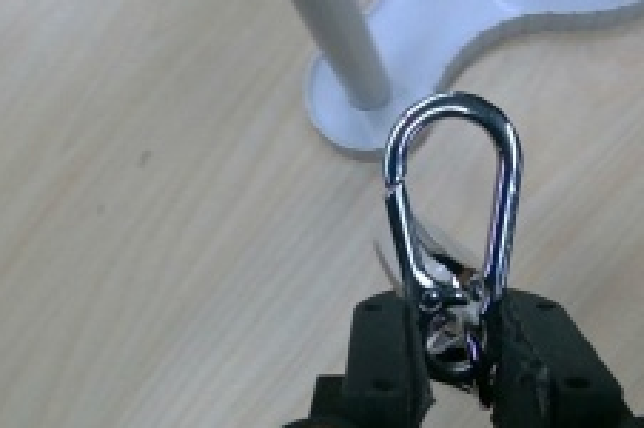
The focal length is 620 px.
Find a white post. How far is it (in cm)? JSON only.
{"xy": [334, 27], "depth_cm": 20.8}
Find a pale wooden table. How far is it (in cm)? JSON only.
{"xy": [55, 223], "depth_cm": 30.2}
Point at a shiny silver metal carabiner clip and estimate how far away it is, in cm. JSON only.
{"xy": [454, 204], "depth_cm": 28.0}
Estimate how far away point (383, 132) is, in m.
0.27
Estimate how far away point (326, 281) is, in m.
0.29
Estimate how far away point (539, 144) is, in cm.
27.7
